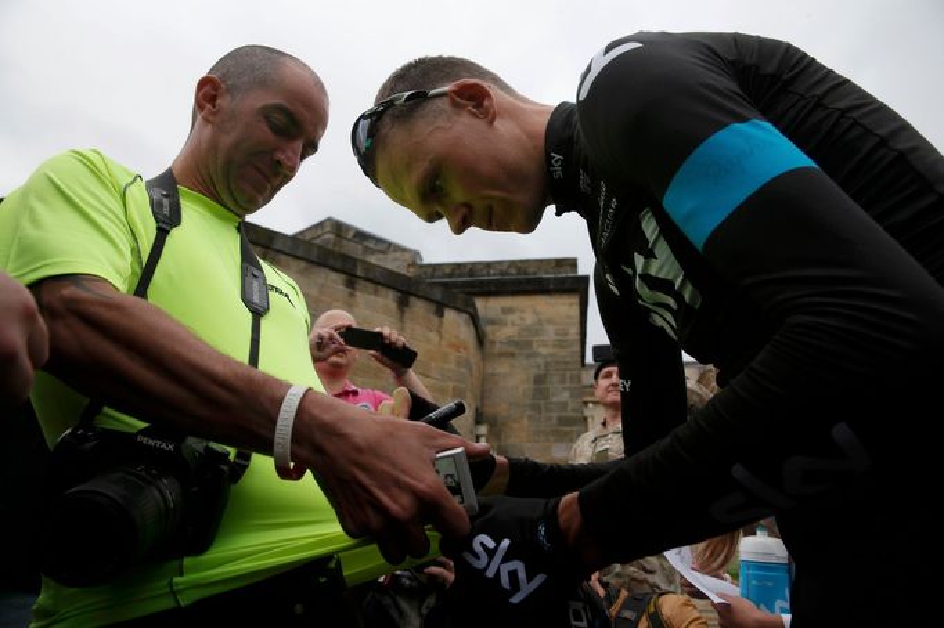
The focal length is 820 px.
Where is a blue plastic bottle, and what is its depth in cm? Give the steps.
Position in the image: (766, 571)
Endpoints: (757, 526), (775, 613)
Size in pixels = √((775 - 757)² + (613 - 526)²) = 89 px
True size ≈ 11.9 cm
Depth = focal length · true size / size in pixels = 820 · 11.9 / 89 = 109.6 cm
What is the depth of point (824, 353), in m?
0.483
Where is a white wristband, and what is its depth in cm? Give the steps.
Position in the image: (287, 435)
Endpoints: (284, 479), (292, 386)
Size in pixels = √((292 - 284)² + (479 - 386)²) = 93 px
True size ≈ 7.0 cm
Depth = focal length · true size / size in pixels = 820 · 7.0 / 93 = 61.7 cm
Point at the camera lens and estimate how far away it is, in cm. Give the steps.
Position in the image: (110, 524)
Endpoints: (43, 566), (179, 482)
Size in pixels = √((179 - 43)² + (566 - 482)²) = 160 px
True size ≈ 11.2 cm
Depth = focal length · true size / size in pixels = 820 · 11.2 / 160 = 57.4 cm
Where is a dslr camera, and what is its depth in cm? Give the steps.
Position in the image: (129, 501)
Endpoints: (43, 533), (231, 464)
Size in pixels = √((231 - 43)² + (533 - 464)²) = 200 px
True size ≈ 14.9 cm
Depth = focal length · true size / size in pixels = 820 · 14.9 / 200 = 61.1 cm
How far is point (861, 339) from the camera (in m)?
0.478
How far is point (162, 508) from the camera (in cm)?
60.3
